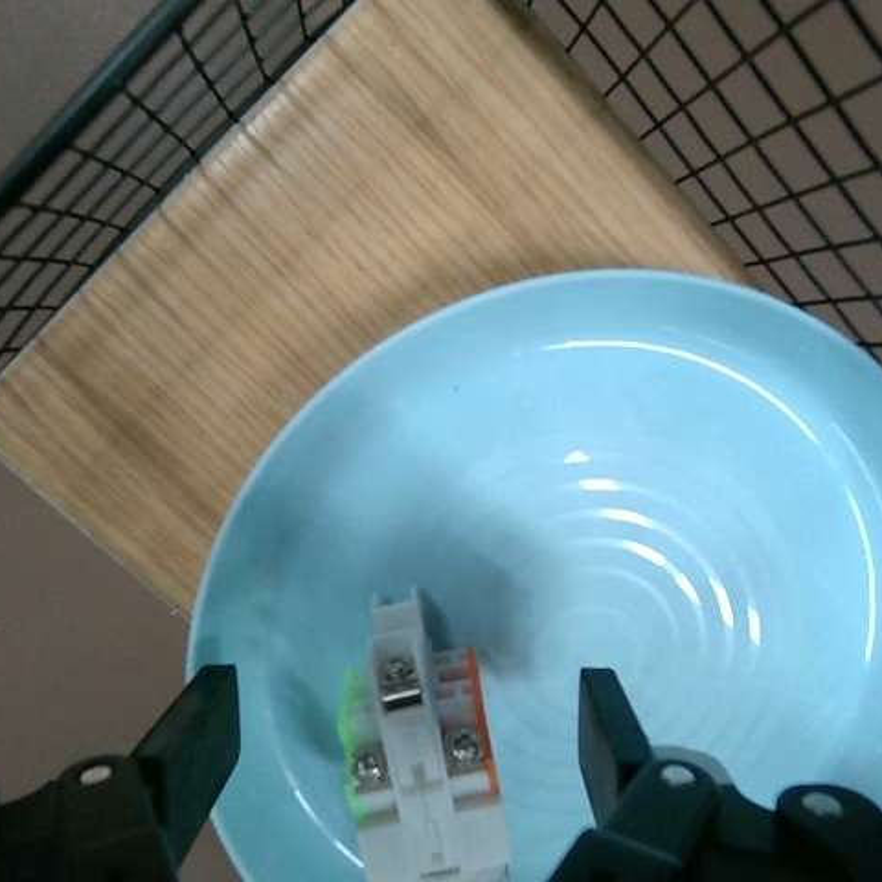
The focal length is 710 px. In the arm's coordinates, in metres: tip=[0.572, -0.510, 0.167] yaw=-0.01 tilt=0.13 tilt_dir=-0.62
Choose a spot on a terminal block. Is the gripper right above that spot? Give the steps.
Terminal block: at (419, 754)
Where the gripper would land: (407, 718)
Offset right in the image ≈ 0.001 m
Offset up in the image ≈ 0.007 m, ignoring height (the point only appears below the landing spot because of the viewpoint)
Image right, in the arm's axes = (cos(yaw), sin(yaw)) = (cos(-0.01), sin(-0.01)) = (1.000, -0.010)
Image up, in the arm's axes = (-sin(yaw), cos(yaw)) = (0.010, 1.000)
Move = offset right * image right + offset up * image up = 0.001 * (1.000, -0.010) + 0.007 * (0.010, 1.000) = (0.001, 0.007) m
New position = tip + move = (0.572, -0.510) + (0.001, 0.007) = (0.573, -0.503) m
Distance to move = sqrt(0.001^2 + 0.007^2) = 0.007 m
Lined up (within 0.02 m)? 0.007 < 0.02, so yes
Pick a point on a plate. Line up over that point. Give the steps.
Plate: at (686, 517)
Where the gripper would land: (407, 718)
Offset right in the image ≈ 0.068 m
Offset up in the image ≈ 0.043 m
Image right, in the arm's axes = (cos(yaw), sin(yaw)) = (cos(-0.01), sin(-0.01)) = (1.000, -0.010)
Image up, in the arm's axes = (-sin(yaw), cos(yaw)) = (0.010, 1.000)
Move = offset right * image right + offset up * image up = 0.068 * (1.000, -0.010) + 0.043 * (0.010, 1.000) = (0.068, 0.042) m
New position = tip + move = (0.572, -0.510) + (0.068, 0.042) = (0.640, -0.468) m
Distance to move = sqrt(0.068^2 + 0.042^2) = 0.080 m
Lined up to begin with (within 0.02 m)? 0.080 >= 0.02, so no
